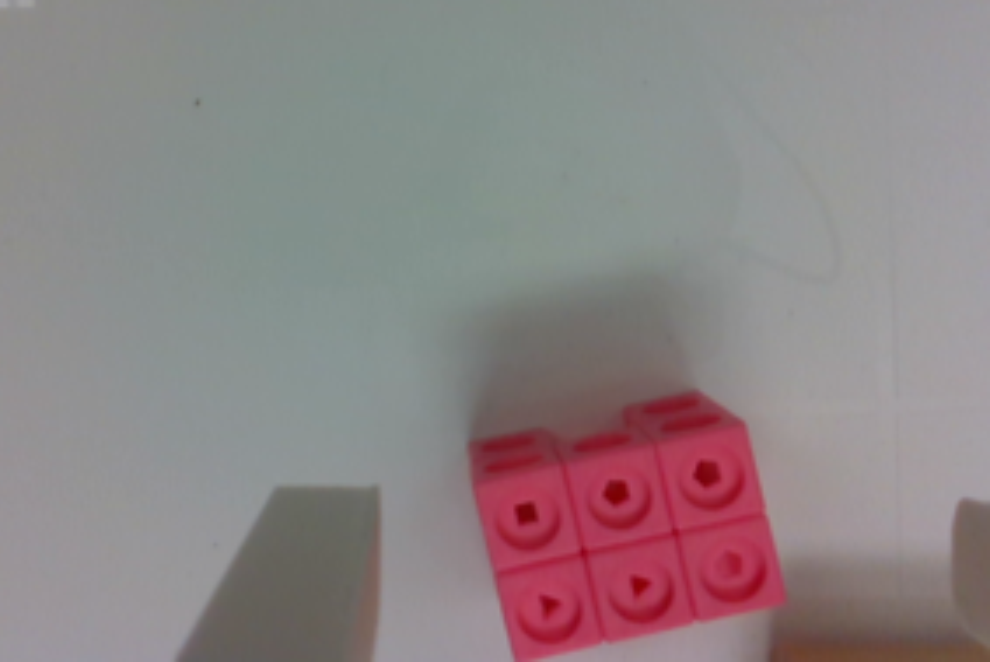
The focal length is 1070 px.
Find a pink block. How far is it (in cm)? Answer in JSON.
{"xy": [732, 558], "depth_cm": 22.7}
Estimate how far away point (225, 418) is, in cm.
26.1
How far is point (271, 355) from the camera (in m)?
0.260
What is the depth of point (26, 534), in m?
0.261
